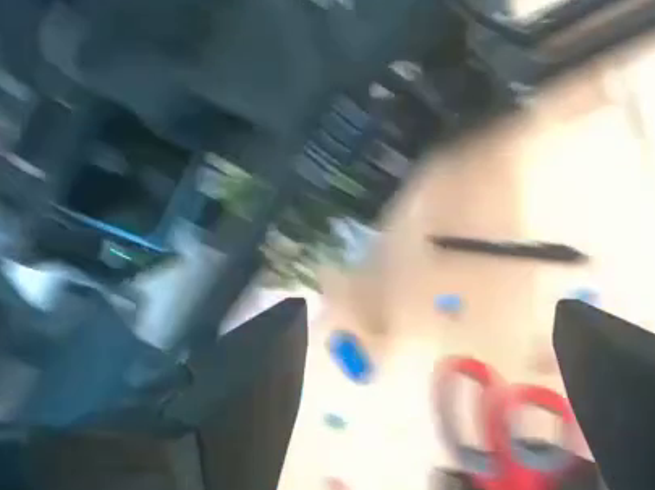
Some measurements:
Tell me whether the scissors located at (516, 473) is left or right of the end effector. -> Easy: right.
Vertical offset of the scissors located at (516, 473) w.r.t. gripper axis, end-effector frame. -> Roughly 0.141 m down.
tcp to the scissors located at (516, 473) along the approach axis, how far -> Looks like 0.109 m.
